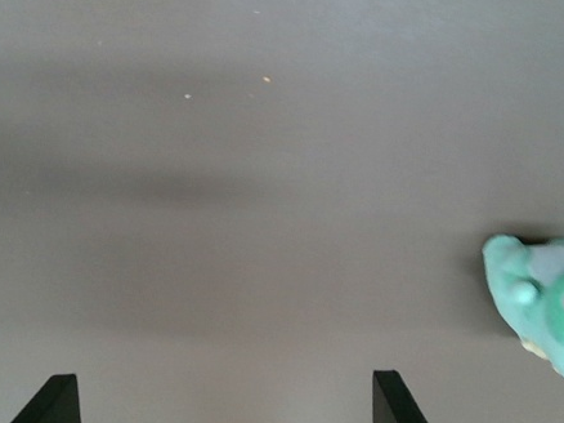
front-most of pixel (90, 346), pixel (497, 143): pixel (497, 143)
pixel (519, 179) depth from viewpoint: 52.2 cm
depth of pixel (45, 41): 47.1 cm
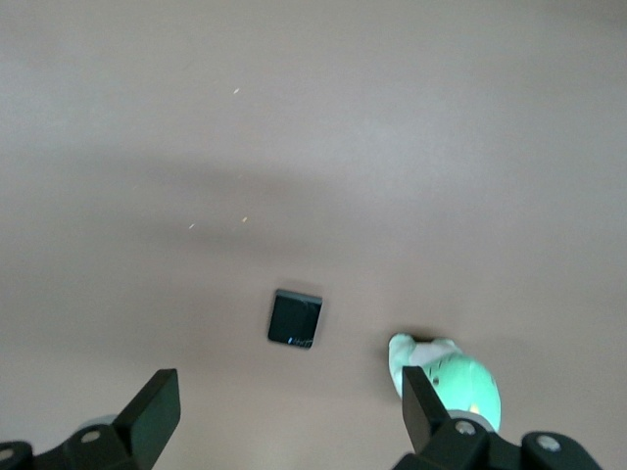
front-most of pixel (458, 366), pixel (305, 433): pixel (458, 366)
pixel (343, 49) depth from viewpoint: 51.4 cm
depth of pixel (460, 123): 53.2 cm
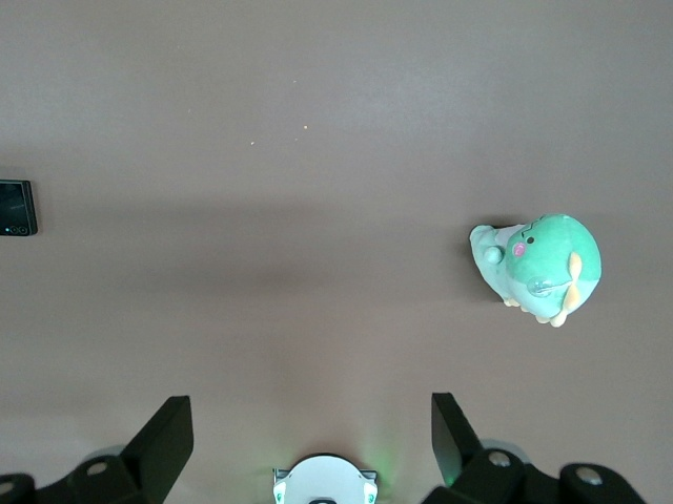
front-most of pixel (72, 41), pixel (263, 398): pixel (72, 41)
pixel (513, 444) depth from viewpoint: 72.3 cm
depth of pixel (304, 281): 64.2 cm
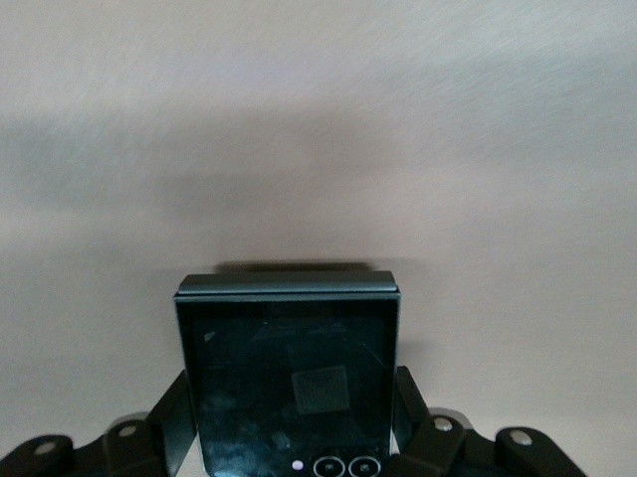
pixel (25, 59) depth from viewpoint: 12.2 cm
depth of pixel (409, 127): 12.7 cm
